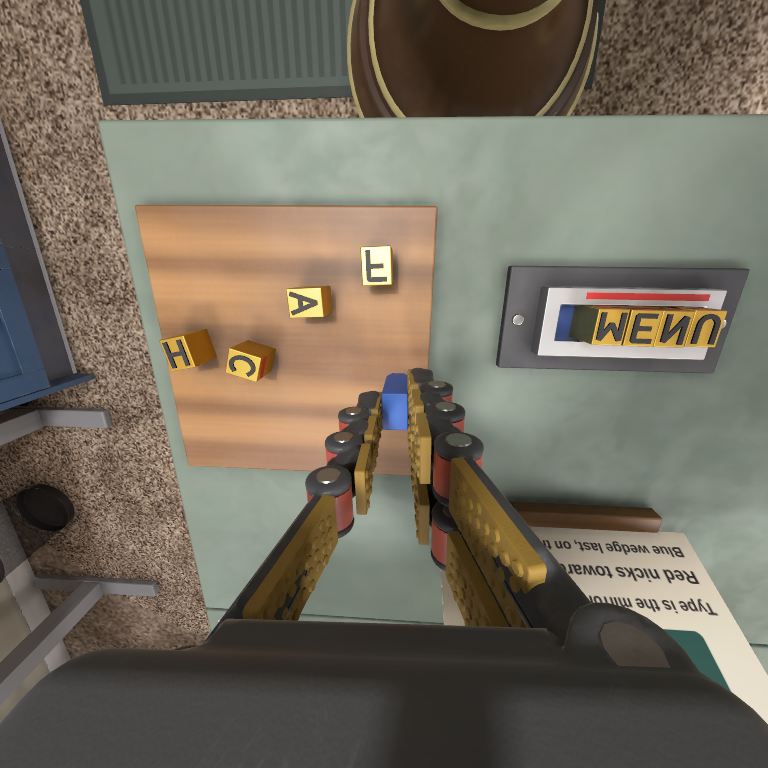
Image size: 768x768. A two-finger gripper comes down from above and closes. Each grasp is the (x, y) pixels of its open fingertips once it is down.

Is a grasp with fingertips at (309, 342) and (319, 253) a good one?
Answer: Yes

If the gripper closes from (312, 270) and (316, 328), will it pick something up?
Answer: Yes

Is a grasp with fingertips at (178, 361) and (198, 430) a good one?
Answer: No

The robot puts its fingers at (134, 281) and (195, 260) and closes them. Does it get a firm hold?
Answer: No

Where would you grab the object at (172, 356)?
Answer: [[162, 355], [230, 337]]

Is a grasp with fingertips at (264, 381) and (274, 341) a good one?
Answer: Yes

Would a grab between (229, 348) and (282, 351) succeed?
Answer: Yes

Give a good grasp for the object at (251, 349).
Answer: [[226, 347], [286, 367]]

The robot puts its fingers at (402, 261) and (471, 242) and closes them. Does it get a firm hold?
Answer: No

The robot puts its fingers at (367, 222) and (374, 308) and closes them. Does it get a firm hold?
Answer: Yes

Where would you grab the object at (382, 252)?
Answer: [[347, 267], [409, 265]]

